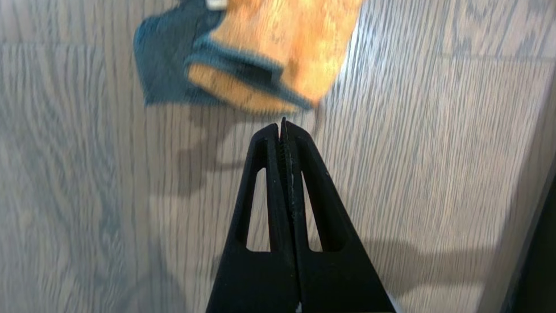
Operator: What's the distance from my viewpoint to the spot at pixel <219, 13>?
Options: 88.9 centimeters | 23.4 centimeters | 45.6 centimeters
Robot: 23.4 centimeters
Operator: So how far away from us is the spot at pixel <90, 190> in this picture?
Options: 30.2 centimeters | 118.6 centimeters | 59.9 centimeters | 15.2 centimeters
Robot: 30.2 centimeters
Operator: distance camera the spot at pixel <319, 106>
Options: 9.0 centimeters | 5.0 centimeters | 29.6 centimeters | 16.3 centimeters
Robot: 29.6 centimeters
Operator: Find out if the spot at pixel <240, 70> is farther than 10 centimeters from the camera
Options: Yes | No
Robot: Yes
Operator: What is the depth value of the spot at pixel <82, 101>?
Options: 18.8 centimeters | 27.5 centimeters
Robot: 27.5 centimeters
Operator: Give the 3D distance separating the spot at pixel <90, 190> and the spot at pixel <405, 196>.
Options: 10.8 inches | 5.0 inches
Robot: 10.8 inches
